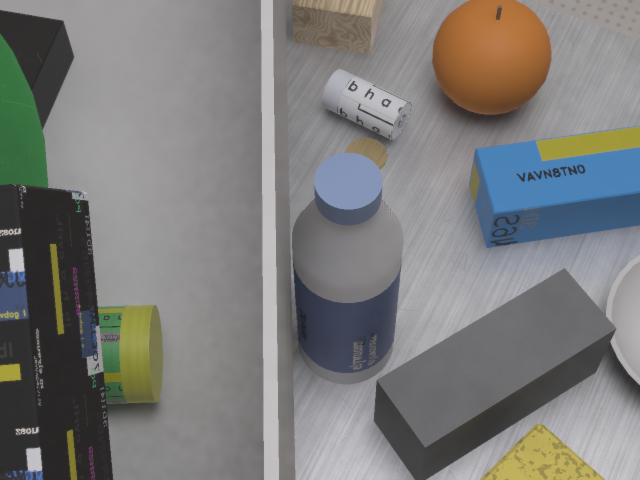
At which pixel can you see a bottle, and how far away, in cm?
[347,272], 52.4 cm

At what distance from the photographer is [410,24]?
2.481ft

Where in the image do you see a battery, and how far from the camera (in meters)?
[366, 104], 0.693 meters

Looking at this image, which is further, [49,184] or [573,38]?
[573,38]

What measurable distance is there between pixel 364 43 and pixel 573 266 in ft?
0.652

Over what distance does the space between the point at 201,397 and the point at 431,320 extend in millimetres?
135

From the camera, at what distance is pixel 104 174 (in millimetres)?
694

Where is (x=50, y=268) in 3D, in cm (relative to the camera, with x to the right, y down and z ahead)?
(-7.6, 0.8, 32.1)

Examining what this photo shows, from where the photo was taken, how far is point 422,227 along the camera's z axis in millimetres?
675

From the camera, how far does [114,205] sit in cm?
68.2

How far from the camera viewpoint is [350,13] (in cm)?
71.3

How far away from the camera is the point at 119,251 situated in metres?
0.665

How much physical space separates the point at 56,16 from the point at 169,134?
0.128 metres

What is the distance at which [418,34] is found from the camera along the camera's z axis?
752mm

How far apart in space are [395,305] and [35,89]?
266 millimetres

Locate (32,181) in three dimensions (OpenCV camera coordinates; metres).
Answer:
(-0.129, -0.026, 0.514)

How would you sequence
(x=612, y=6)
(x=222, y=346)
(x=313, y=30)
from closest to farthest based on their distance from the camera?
(x=222, y=346), (x=313, y=30), (x=612, y=6)

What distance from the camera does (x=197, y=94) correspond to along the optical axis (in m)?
0.724

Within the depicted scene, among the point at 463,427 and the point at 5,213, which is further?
the point at 463,427
